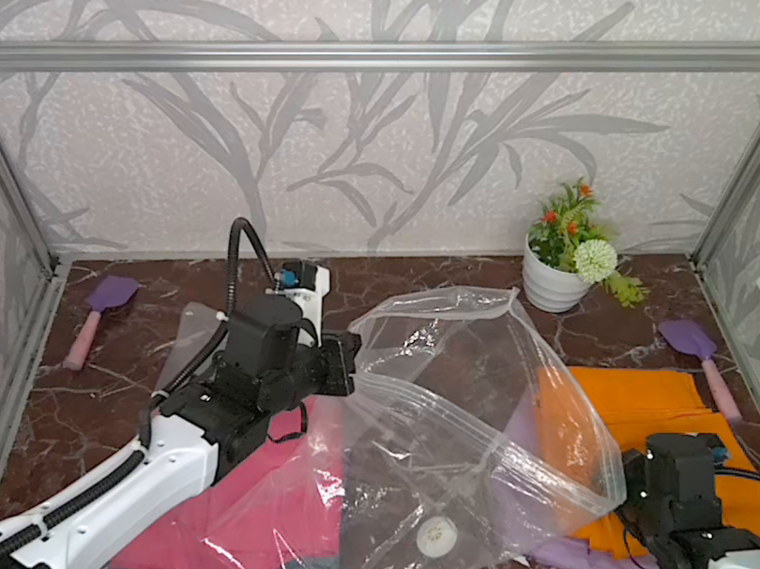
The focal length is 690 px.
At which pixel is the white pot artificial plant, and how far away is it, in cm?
(567, 252), 104.1 cm
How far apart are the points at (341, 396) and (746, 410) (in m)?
0.677
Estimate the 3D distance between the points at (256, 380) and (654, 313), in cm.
79.9
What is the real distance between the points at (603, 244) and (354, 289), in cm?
41.0
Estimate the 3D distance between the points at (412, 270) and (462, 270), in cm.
8.7
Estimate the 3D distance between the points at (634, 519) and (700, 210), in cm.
66.7
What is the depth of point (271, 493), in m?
0.848
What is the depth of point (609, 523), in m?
0.864
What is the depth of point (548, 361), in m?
0.842
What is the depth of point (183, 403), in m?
0.609
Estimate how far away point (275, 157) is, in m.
1.120
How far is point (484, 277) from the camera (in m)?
1.212
